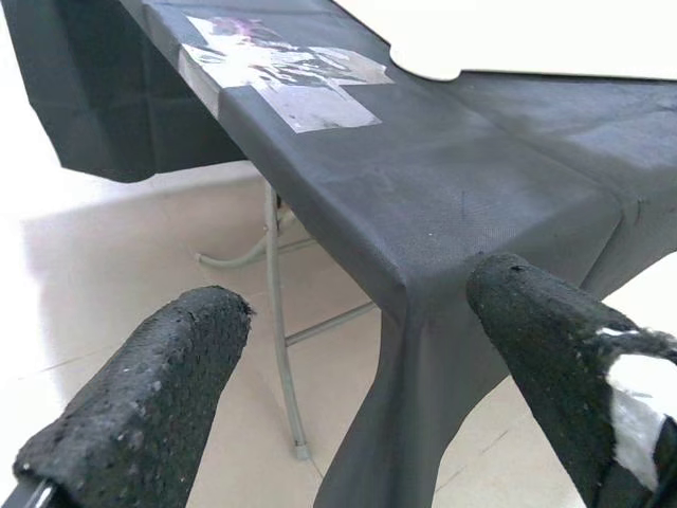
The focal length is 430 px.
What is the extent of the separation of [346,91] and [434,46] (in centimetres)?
11.4

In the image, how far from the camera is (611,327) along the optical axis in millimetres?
66

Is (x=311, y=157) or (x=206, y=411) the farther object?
(x=311, y=157)

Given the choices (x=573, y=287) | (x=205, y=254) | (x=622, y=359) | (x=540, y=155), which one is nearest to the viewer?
(x=622, y=359)

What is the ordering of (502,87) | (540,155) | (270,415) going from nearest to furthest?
(540,155), (502,87), (270,415)

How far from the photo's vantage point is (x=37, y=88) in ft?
2.739

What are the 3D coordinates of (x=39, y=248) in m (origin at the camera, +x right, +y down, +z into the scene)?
(-0.699, -0.018, 1.001)

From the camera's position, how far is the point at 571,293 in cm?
7.8

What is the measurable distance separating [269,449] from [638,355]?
0.856m

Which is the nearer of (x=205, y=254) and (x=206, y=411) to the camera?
(x=206, y=411)

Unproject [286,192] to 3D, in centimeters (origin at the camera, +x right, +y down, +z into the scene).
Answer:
(-2.9, -3.5, 23.9)

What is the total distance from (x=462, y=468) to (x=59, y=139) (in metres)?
1.083

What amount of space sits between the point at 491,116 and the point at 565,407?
0.286 metres

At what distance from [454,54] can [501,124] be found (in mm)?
92

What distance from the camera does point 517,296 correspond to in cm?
8.7

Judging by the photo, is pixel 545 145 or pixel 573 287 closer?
pixel 573 287

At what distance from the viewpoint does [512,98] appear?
34.5 cm

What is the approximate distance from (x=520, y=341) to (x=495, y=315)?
0.035 ft

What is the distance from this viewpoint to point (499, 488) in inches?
32.71

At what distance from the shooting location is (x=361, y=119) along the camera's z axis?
0.276 metres

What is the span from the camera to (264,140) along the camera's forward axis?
0.245 meters

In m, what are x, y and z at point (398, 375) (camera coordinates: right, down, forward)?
(0.025, 0.051, 0.182)

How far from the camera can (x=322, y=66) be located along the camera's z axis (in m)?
0.328
